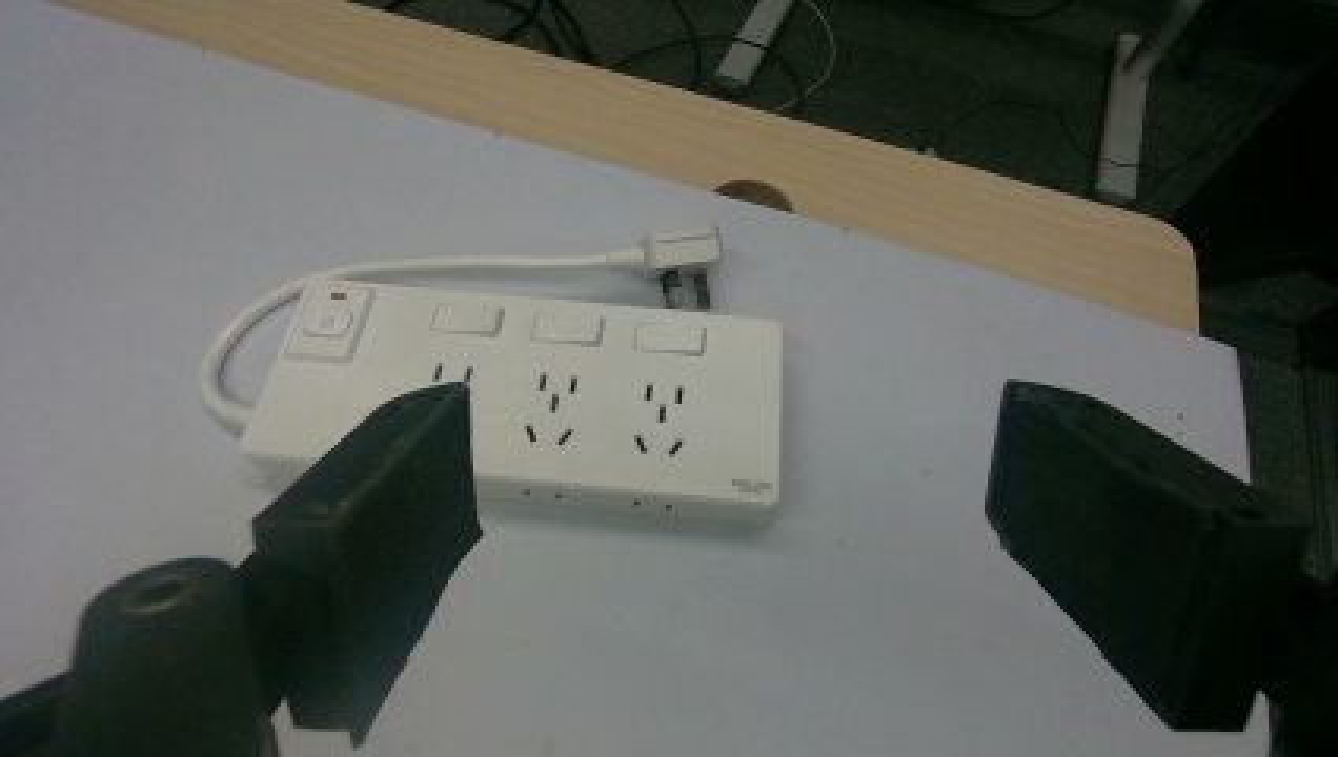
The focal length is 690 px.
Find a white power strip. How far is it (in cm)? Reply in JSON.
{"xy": [626, 395], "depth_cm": 28.2}
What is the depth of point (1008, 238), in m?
0.388
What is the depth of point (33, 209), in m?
0.356
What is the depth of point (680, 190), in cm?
37.0
